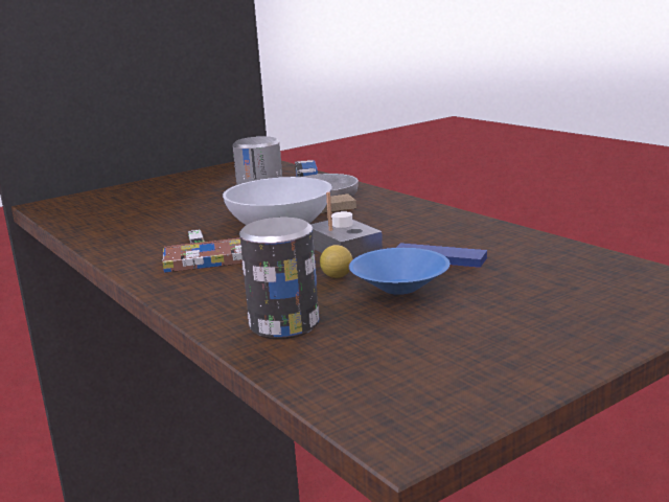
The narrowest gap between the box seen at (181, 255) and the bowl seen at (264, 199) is 1 inch.
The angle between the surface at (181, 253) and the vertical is 90 degrees.
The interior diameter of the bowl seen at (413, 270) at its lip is 4 inches.
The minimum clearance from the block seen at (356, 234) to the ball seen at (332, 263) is 1 inch.
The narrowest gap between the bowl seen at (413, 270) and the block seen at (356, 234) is 2 inches.
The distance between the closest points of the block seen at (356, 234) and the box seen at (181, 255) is 3 inches.
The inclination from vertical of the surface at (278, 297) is 0 degrees.
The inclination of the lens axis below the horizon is 19 degrees.
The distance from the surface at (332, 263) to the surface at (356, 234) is 4 inches.
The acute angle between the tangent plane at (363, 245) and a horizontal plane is 90 degrees.
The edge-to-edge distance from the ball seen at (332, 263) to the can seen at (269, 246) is 3 inches.
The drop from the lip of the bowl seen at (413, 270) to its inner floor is 1 inch.
